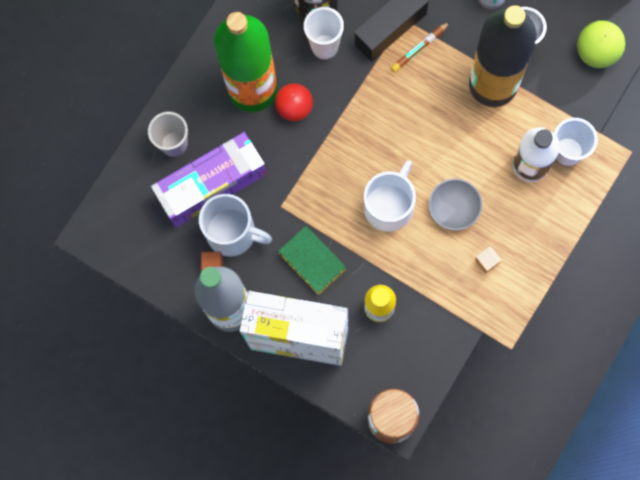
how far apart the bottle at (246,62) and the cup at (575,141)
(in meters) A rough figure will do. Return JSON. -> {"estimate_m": 0.6}
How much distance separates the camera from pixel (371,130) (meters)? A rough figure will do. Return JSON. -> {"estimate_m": 2.2}
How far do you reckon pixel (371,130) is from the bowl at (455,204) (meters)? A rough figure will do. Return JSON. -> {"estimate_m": 0.2}
